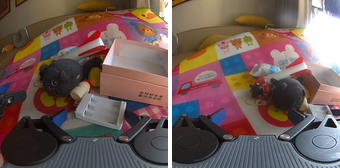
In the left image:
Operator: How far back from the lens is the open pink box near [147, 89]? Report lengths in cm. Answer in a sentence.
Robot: The open pink box near [147, 89] lies at roughly 14.6 cm from the camera.
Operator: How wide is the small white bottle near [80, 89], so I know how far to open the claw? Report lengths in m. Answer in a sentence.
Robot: Edge to edge, the small white bottle near [80, 89] spans 0.021 m.
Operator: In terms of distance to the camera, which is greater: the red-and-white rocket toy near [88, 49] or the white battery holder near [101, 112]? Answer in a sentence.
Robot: Of the two, the red-and-white rocket toy near [88, 49] and the white battery holder near [101, 112], the farther is the red-and-white rocket toy.
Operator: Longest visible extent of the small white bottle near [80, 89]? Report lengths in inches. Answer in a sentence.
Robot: The real-world length of the small white bottle near [80, 89] comes to approximately 1.9 in.
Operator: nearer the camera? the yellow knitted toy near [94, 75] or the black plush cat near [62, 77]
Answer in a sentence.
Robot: Between the yellow knitted toy near [94, 75] and the black plush cat near [62, 77], the one closer to the camera is the black plush cat.
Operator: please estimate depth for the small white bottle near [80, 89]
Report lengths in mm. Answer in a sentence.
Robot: From where the picture was taken, the small white bottle near [80, 89] is about 172 mm away.
